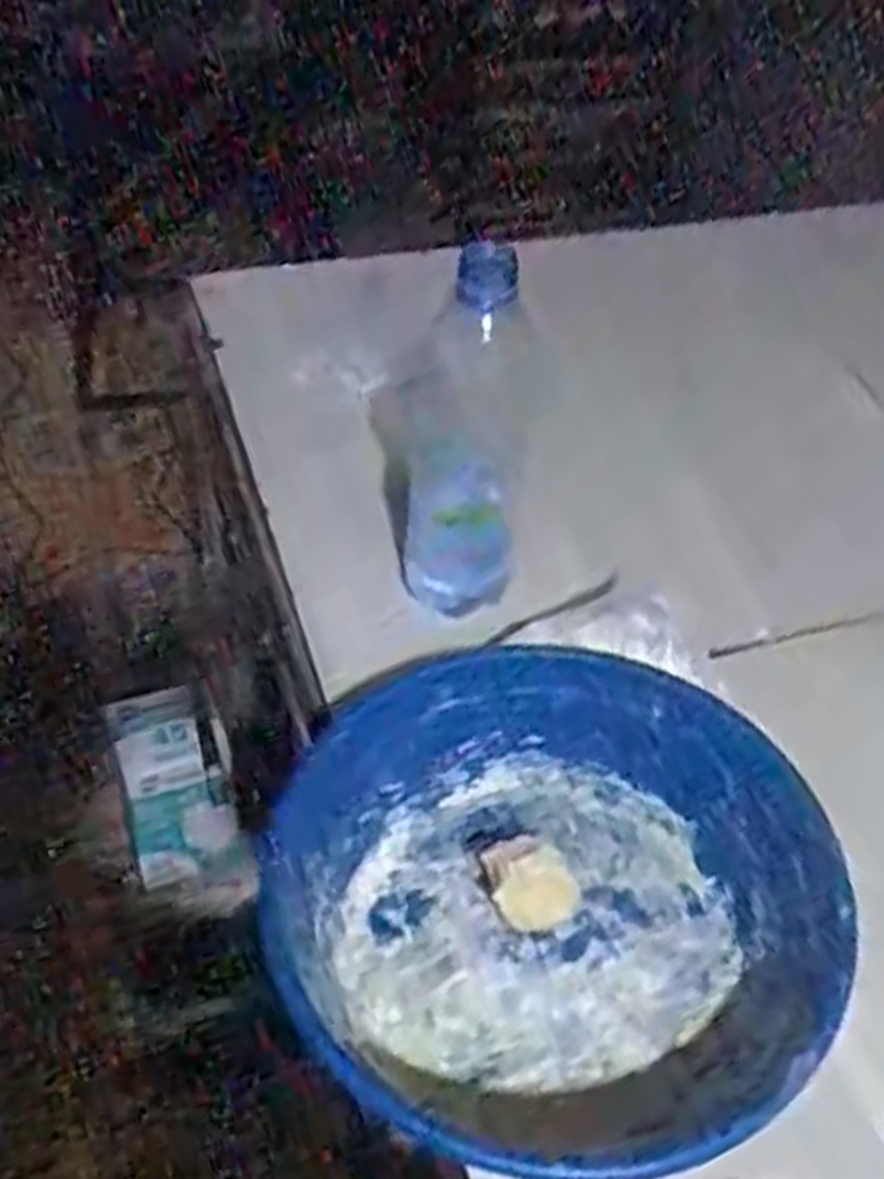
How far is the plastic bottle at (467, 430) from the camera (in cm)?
68.7
